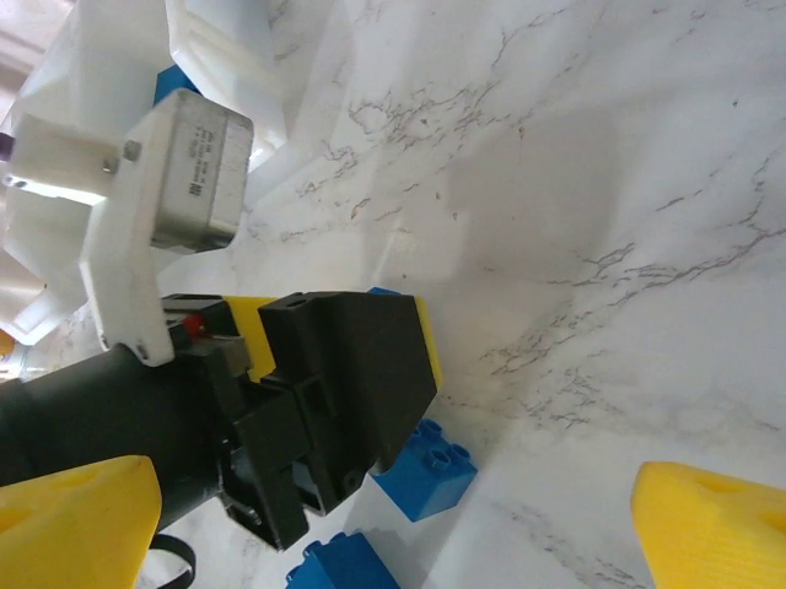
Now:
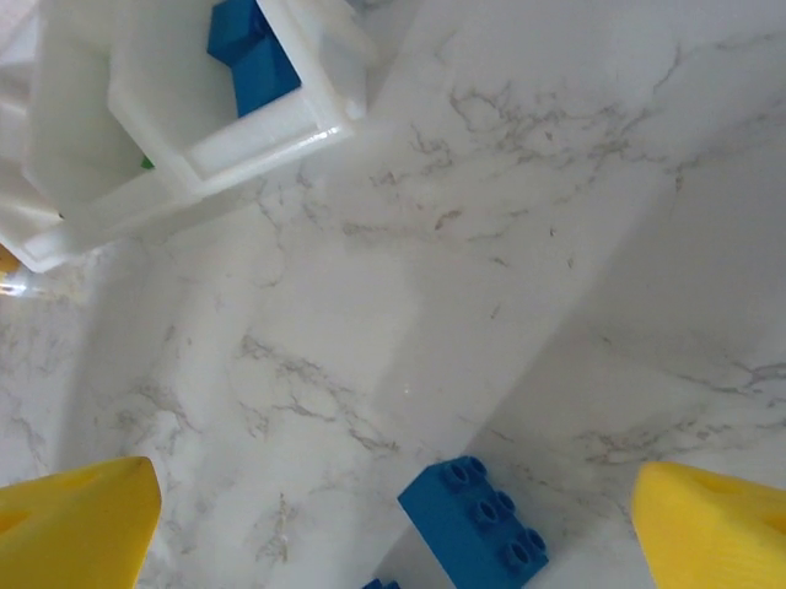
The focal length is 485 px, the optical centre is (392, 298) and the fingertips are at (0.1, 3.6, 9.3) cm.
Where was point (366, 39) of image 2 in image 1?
[278, 82]
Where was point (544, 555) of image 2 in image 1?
[470, 463]
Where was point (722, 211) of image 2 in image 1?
[555, 145]
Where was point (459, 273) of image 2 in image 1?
[374, 248]
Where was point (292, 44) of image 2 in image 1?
[210, 91]
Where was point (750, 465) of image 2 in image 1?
[610, 338]
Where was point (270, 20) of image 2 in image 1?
[193, 80]
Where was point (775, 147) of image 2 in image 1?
[581, 88]
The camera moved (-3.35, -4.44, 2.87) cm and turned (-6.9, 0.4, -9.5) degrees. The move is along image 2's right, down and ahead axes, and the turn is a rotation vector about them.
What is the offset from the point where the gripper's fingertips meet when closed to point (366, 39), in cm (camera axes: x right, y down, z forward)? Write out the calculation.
In image 1: (278, 82)
Lens distortion: small
Corrected for the turn = (278, 82) rotated by (6.9, -0.4, 9.5) degrees = (312, -10)
Parallax in x = 312 - 366 = -54 px
Pixels from centre = 312 - 392 = -80 px
Depth = (focal length × move right - pixels from centre × move ahead) / parallax = (485 × (-3.35) - (-80) × 2.87) / (-54) = (-1624.75 - (-229.6)) / (-54) = -1395.15 / (-54) = 25.8 cm
Right of the camera ≈ -1.4 cm
Down from the camera ≈ -14.0 cm
Offset = (right, down, depth) - fingertips = (-1.4, -14.0, 25.8) - (0.1, 3.6, 9.3) = (-1.5, -17.6, 16.5) cm
If I closed now, would that point be between the fingertips? no
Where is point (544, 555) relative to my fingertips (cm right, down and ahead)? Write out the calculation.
In image 1: (470, 463)
Lens distortion: small
Corrected for the turn = (470, 463) rotated by (6.9, -0.4, 9.5) degrees = (441, 410)
Parallax in y = 410 - 555 = -145 px
Pixels from centre = 410 - 298 = 112 px
Depth = (focal length × move down - pixels from centre × move ahead) / parallax = (485 × (-4.44) - 112 × 2.87) / (-145) = (-2153.4 - 321.44) / (-145) = -2474.84 / (-145) = 17.1 cm
Right of the camera = (x - centre x) × depth / focal length = (544 - 392) × 17.1 / 485 = 5.4 cm
Down from the camera = (y - centre y) × depth / focal length = (555 - 298) × 17.1 / 485 = 9.1 cm
Offset = (right, down, depth) - fingertips = (5.4, 9.1, 17.1) - (0.1, 3.6, 9.3) = (5.3, 5.5, 7.8) cm
If I closed now, would that point be between the fingertips? no
